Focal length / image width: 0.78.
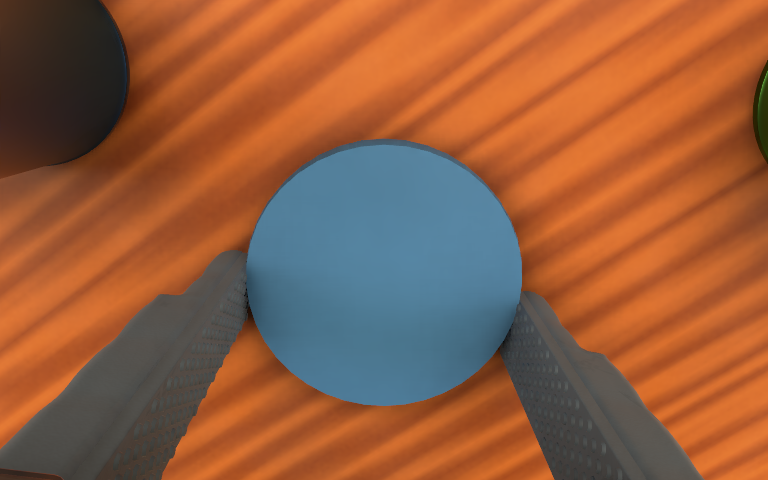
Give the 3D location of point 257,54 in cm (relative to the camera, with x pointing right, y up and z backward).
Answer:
(-3.9, 5.7, -18.5)

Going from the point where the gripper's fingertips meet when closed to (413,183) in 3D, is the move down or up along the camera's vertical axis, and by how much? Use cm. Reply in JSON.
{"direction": "up", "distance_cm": 3.9}

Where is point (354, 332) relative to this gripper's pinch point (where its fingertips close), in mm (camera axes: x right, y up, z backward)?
(-8, -8, 9)

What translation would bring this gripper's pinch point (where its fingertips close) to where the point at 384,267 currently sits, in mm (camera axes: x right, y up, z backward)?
(2, 13, 15)

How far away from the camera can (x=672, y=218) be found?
20.0 centimetres

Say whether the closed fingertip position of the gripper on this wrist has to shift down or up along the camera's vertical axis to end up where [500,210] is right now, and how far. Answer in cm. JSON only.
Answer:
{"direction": "up", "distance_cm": 3.1}

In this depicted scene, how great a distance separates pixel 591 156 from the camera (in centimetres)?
19.4

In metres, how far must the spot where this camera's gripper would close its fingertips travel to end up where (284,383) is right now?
0.046

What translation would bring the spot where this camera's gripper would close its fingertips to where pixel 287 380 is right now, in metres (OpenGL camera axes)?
(-0.033, -0.028, -0.008)

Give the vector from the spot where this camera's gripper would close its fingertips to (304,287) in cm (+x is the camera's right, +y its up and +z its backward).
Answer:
(-2.4, 0.7, 1.4)

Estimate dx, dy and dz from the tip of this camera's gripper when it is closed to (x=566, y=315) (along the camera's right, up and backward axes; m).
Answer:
(0.065, -0.004, -0.002)

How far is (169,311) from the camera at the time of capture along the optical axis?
0.481 feet

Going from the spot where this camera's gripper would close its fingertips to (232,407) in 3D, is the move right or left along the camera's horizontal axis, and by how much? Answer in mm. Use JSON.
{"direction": "left", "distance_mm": 53}

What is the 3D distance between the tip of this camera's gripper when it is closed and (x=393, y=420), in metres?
0.046

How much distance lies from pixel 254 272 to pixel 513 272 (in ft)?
0.272

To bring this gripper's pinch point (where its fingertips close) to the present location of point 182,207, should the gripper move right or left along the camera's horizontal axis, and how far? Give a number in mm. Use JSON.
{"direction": "left", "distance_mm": 64}

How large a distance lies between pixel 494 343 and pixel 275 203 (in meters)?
0.085

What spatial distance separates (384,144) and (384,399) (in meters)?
0.086

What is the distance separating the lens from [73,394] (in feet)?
0.356

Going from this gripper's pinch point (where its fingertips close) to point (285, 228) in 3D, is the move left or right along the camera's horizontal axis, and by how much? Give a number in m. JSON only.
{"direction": "left", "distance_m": 0.029}
